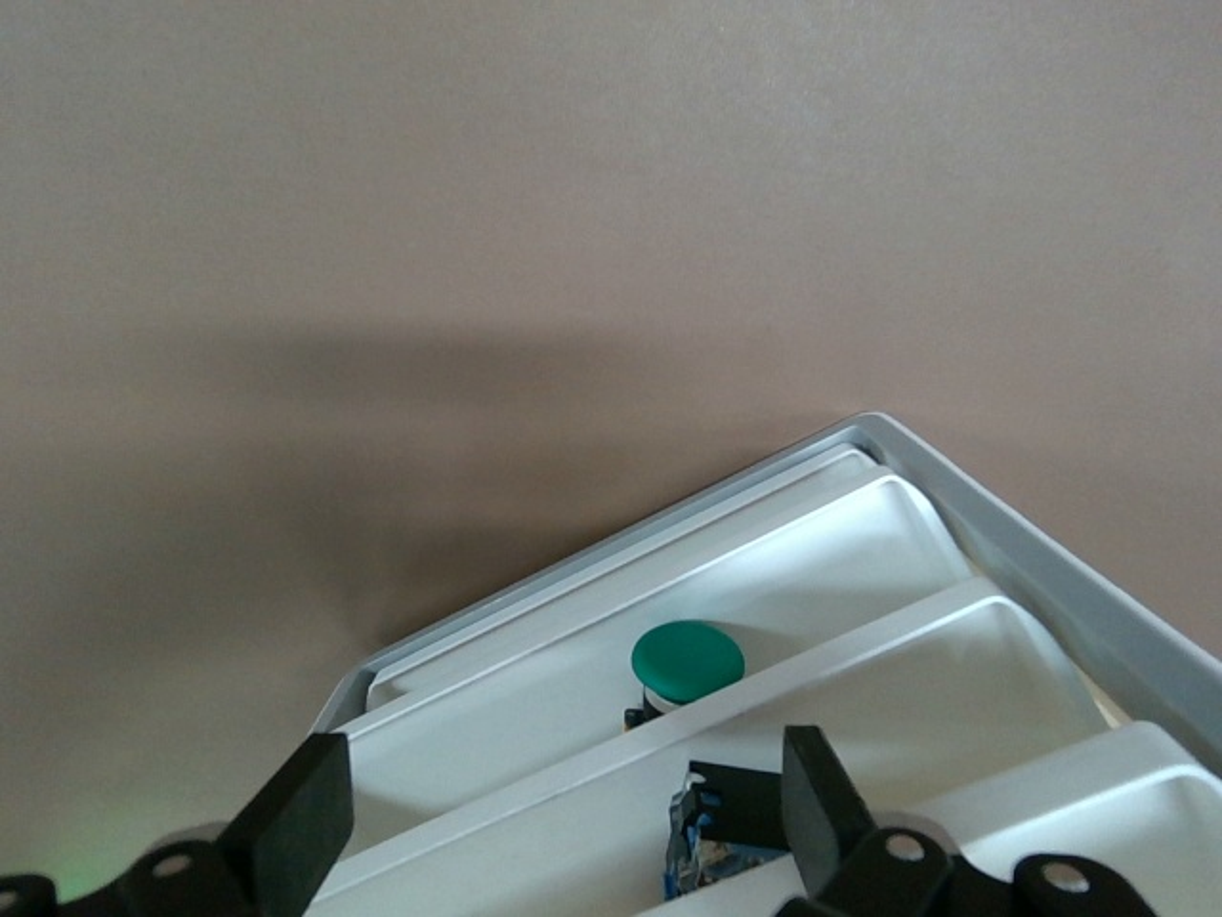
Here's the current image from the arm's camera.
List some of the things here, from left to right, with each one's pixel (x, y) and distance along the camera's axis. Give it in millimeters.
1. white plastic tray: [810, 562], 257 mm
2. white plastic tray: [953, 688], 188 mm

